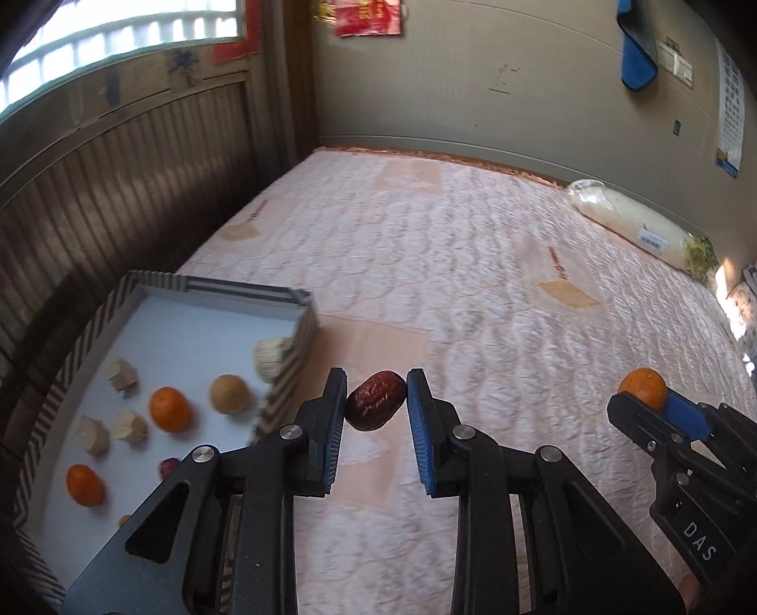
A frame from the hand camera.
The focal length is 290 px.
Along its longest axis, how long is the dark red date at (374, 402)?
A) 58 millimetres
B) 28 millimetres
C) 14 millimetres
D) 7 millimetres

B

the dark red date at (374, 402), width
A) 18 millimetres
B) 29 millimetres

A

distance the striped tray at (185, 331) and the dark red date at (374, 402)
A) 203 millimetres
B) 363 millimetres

A

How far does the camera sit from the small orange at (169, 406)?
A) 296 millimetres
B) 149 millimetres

B

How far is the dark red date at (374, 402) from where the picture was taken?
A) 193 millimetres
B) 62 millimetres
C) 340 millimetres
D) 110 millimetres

D

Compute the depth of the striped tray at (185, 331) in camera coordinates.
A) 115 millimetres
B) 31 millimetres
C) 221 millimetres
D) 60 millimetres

C

